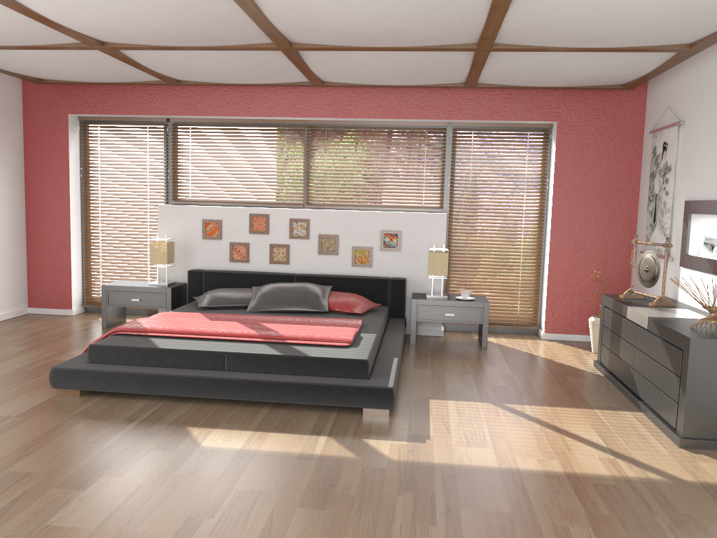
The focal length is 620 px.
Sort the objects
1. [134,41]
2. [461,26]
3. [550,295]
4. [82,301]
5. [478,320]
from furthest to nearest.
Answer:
[82,301], [550,295], [478,320], [134,41], [461,26]

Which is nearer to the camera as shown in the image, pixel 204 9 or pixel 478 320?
pixel 204 9

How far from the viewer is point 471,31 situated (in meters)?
3.87

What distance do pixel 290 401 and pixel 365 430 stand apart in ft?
1.77

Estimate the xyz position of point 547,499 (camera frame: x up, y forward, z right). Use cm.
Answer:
(-102, 274, 84)

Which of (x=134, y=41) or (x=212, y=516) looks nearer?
(x=212, y=516)

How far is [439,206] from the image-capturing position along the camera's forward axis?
20.6ft

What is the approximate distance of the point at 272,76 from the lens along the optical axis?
537 cm

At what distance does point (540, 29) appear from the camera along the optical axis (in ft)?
12.2

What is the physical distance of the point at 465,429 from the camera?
3.58 meters

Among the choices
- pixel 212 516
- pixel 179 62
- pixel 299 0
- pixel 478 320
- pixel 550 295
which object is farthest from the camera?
pixel 550 295

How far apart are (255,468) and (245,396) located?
881 millimetres

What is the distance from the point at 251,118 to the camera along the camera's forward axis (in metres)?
6.27

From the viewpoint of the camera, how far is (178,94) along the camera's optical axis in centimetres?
625

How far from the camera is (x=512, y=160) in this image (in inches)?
241

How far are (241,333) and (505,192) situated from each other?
10.6 ft

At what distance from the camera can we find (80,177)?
6.66m

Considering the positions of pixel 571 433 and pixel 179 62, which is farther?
pixel 179 62

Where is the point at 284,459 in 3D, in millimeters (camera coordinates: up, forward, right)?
(-947, 3093, -368)

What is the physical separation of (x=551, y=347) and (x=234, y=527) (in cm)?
402

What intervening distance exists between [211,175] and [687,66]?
4.47 metres

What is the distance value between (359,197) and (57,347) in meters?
3.10

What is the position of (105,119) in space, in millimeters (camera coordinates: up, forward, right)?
(1569, 6518, -2657)
